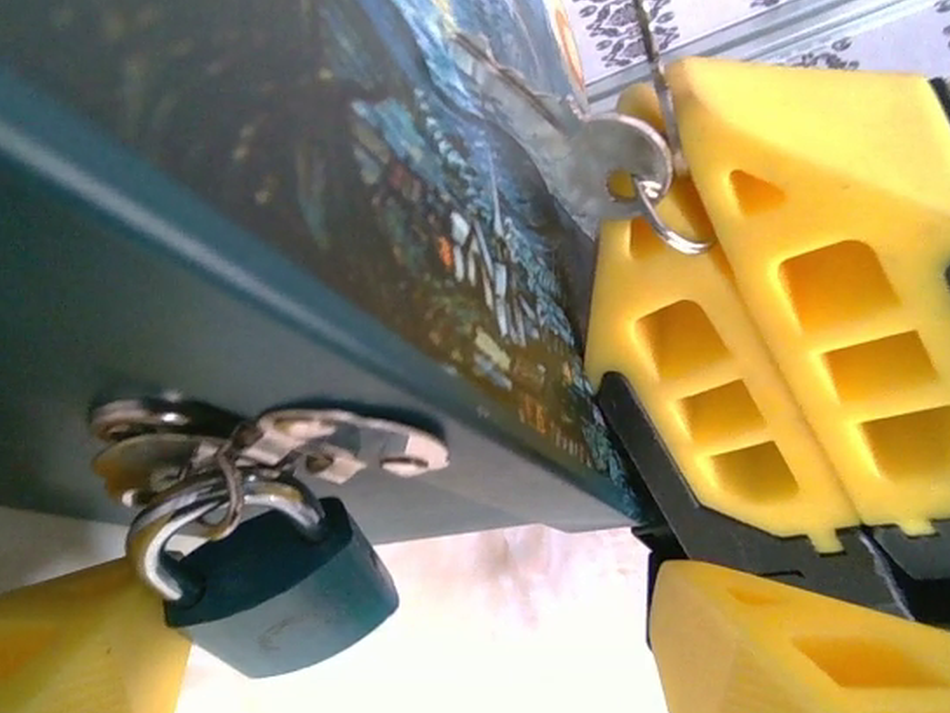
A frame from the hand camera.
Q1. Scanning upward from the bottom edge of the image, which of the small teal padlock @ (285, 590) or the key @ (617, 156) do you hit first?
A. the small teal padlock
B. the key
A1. A. the small teal padlock

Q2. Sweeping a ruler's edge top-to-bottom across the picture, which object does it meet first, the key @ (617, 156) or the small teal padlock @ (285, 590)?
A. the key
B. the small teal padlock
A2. A. the key

